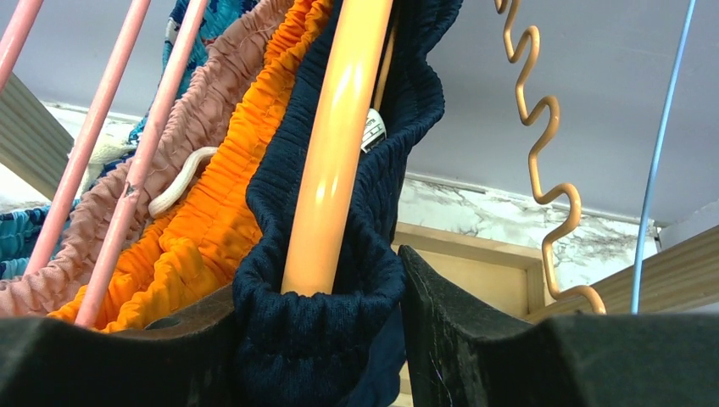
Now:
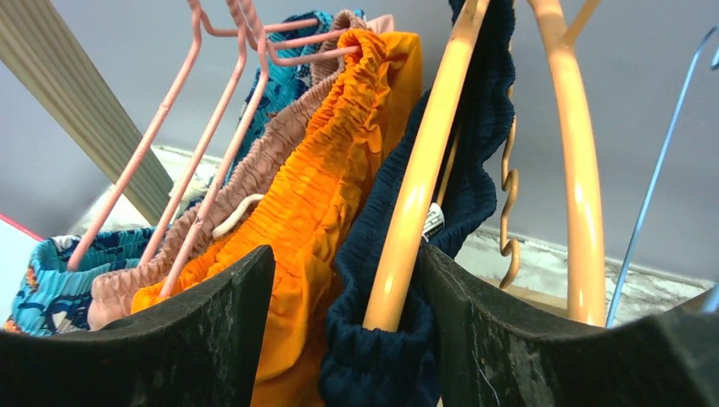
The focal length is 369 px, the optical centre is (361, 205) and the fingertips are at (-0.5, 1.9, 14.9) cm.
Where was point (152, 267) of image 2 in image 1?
[52, 275]
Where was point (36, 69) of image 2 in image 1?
out of view
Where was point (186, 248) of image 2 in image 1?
[115, 234]
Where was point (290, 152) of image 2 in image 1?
[248, 85]
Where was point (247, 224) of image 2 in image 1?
[198, 190]
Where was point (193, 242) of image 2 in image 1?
[126, 225]
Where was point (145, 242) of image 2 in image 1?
[36, 232]
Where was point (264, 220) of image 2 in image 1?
[222, 183]
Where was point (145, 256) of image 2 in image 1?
[36, 257]
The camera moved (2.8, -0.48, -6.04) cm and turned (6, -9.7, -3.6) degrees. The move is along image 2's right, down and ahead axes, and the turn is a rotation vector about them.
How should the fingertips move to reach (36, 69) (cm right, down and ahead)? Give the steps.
In image 1: out of view, so can't triangulate
Estimated depth ~ 25.0 cm
Right of the camera ~ -22.4 cm
Down from the camera ~ -9.4 cm
Offset = (right, down, depth) - fingertips = (-22.4, -9.4, 25.0) - (-0.5, 1.9, 14.9) = (-21.9, -11.3, 10.1) cm
Between the fingers? no
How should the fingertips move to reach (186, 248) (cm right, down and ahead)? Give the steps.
In image 1: (115, 234)
Lens distortion: small
Without the rotation = (115, 234) rotated by (-6, 9.7, 3.6) degrees = (192, 256)
Disparity in y = 256 - 248 = 8 px, too small to triangulate
Estimated depth ~ 18.8 cm
Right of the camera = (x - centre x) * depth / focal length = (186 - 361) * 18.8 / 369 = -8.9 cm
Down from the camera = (y - centre y) * depth / focal length = (248 - 205) * 18.8 / 369 = 2.2 cm
Offset = (right, down, depth) - fingertips = (-8.9, 2.2, 18.8) - (-0.5, 1.9, 14.9) = (-8.4, 0.3, 3.9) cm
Between the fingers? no
